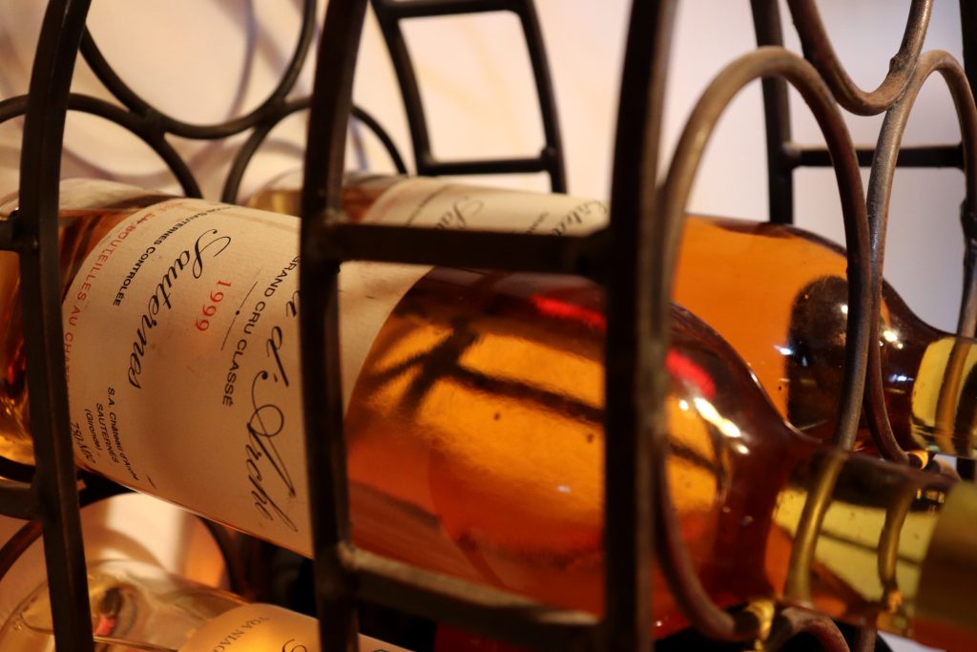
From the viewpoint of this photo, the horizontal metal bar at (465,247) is 9.3 inches away.
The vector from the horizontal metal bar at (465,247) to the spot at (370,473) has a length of 4.9 inches.
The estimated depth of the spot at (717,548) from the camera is 12.8 inches.
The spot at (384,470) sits 13.5 inches from the camera.
